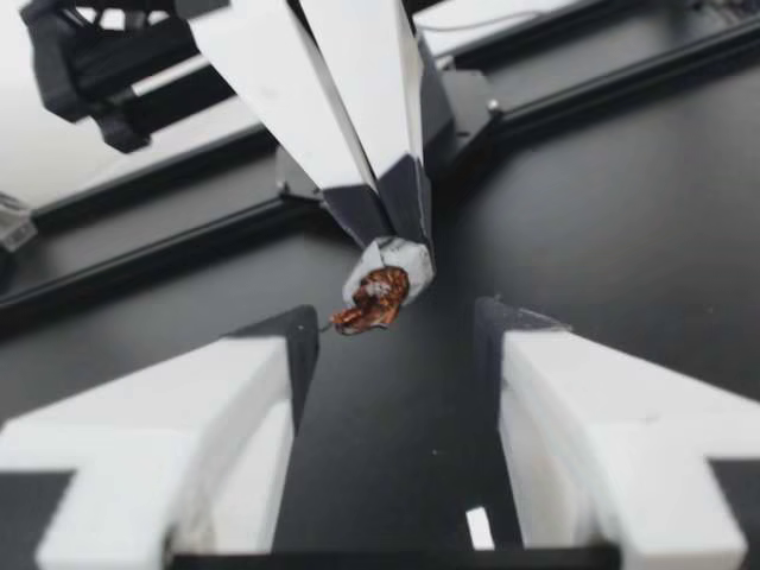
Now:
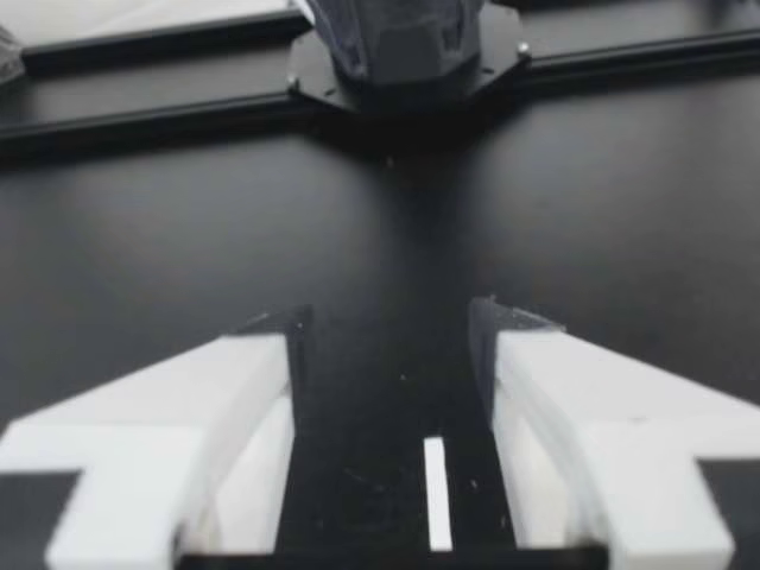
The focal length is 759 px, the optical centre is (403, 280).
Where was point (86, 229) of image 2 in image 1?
[111, 370]
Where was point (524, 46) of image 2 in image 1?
[493, 103]
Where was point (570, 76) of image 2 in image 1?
[546, 120]
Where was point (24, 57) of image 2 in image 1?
[34, 219]
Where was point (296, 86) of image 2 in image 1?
[285, 189]
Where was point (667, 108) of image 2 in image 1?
[646, 129]
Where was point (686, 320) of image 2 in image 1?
[707, 334]
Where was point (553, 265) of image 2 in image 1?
[563, 308]
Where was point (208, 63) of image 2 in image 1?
[203, 186]
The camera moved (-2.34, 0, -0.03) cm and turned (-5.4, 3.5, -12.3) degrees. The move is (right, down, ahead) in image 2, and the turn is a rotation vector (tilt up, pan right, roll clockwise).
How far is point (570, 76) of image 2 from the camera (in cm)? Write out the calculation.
In image 1: (546, 120)
Lens distortion: small
Without the rotation = (546, 120) rotated by (5.4, -3.5, 12.3) degrees = (540, 76)
Parallax in x = 540 - 570 = -30 px
Pixels from centre = 540 - 403 = 137 px
Depth = (focal length * move right - pixels from centre * move ahead) / parallax = (759 * (-2.34) - 137 * (-0.03)) / (-30) = (-1776.06 - (-4.11)) / (-30) = -1771.95 / (-30) = 59.1 cm
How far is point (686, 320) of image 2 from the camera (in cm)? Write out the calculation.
In image 1: (707, 334)
Lens distortion: small
Without the rotation = (707, 334) rotated by (5.4, -3.5, 12.3) degrees = (643, 319)
Parallax in x = 643 - 686 = -43 px
Pixels from centre = 643 - 403 = 240 px
Depth = (focal length * move right - pixels from centre * move ahead) / parallax = (759 * (-2.34) - 240 * (-0.03)) / (-43) = (-1776.06 - (-7.2)) / (-43) = -1768.86 / (-43) = 41.1 cm
